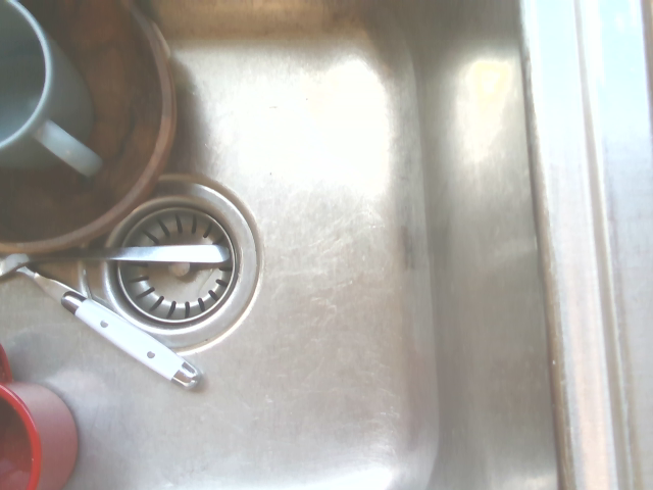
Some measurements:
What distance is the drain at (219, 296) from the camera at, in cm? Looks like 41.3 cm.
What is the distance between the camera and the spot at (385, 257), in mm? The depth is 411 mm.
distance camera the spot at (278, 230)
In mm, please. Roughly 411 mm.
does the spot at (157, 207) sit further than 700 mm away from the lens nope
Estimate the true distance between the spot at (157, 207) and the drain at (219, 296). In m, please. 0.072 m or so.
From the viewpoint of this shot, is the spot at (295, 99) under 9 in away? nope
